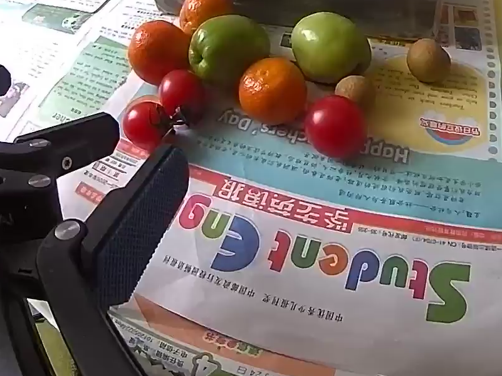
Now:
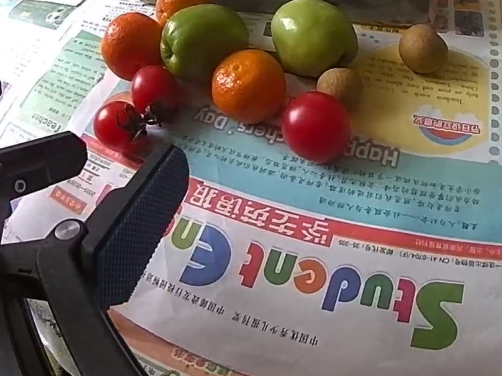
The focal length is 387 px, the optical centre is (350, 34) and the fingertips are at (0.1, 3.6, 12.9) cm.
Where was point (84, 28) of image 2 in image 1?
[102, 34]
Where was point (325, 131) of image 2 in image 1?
[345, 131]
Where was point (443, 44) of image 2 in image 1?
[446, 56]
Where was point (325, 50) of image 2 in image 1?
[344, 60]
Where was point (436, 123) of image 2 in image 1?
[440, 126]
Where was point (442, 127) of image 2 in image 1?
[446, 129]
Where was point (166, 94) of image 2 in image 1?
[193, 97]
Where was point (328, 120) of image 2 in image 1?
[347, 122]
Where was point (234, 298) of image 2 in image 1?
[263, 281]
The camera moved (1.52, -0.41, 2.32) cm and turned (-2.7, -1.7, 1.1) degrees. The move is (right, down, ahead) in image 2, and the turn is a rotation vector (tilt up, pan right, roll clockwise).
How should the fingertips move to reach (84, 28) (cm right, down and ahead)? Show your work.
Same point in image 1: (102, 34)
Lens distortion: too large to triangulate
Estimated depth ≈ 25.4 cm
Right of the camera ≈ -21.1 cm
Down from the camera ≈ -0.5 cm
Offset = (right, down, depth) − fingertips = (-21.1, -0.5, 25.4) − (0.1, 3.6, 12.9) = (-21.2, -4.1, 12.5) cm
Would closing now pinch that exact spot? no
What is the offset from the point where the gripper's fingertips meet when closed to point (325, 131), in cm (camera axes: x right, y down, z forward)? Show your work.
Same point in image 1: (345, 131)
Lens distortion: small
Corrected for the turn = (345, 131) rotated by (2.7, 1.7, -1.1) degrees = (358, 112)
Parallax in x = 358 − 325 = 33 px
Pixels from centre = 358 − 350 = 8 px
Depth = (focal length × move right − pixels from centre × move ahead) ÷ parallax = (387 × 1.52 − 8 × 2.32) ÷ 33 = (588.24 − 18.56) ÷ 33 = 569.68 ÷ 33 = 17.3 cm
Right of the camera = (x − centre x) × depth ÷ focal length = (325 − 350) × 17.3 ÷ 387 = -1.1 cm
Down from the camera = (y − centre y) × depth ÷ focal length = (131 − 34) × 17.3 ÷ 387 = 4.3 cm
Offset = (right, down, depth) − fingertips = (-1.1, 4.3, 17.3) − (0.1, 3.6, 12.9) = (-1.2, 0.7, 4.4) cm
Would closing now pinch that exact spot? no
